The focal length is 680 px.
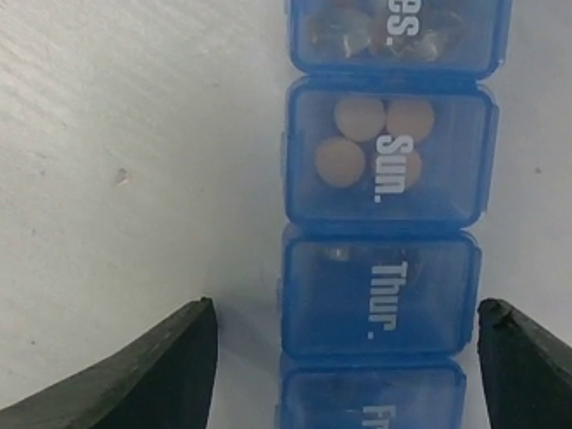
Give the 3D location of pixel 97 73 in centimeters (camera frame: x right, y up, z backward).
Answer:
(-3.6, 2.7, -13.7)

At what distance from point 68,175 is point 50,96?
0.053 ft

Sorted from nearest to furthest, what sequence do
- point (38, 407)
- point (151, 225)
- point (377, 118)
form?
point (38, 407), point (377, 118), point (151, 225)

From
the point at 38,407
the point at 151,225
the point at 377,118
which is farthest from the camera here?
the point at 151,225

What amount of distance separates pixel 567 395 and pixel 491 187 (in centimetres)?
6.9

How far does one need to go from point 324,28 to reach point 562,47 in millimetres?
58

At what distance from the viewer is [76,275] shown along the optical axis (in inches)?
5.84

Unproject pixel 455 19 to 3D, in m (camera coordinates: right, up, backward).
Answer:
(0.030, 0.035, -0.118)

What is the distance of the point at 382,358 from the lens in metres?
0.135

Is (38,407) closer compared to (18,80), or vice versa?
(38,407)

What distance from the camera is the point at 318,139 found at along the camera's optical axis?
12.2 centimetres

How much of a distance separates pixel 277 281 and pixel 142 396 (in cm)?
5.6

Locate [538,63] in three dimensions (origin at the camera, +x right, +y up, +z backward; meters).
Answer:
(0.055, 0.033, -0.142)

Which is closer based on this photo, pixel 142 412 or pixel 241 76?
pixel 142 412

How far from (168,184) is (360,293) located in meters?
0.046

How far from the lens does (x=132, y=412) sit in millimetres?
96

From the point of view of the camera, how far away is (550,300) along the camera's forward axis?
0.159 m

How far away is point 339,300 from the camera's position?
0.131 m

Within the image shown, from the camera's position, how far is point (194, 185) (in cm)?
14.5

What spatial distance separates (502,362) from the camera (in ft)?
0.419

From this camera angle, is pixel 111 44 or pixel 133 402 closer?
pixel 133 402

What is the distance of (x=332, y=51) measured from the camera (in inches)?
4.67
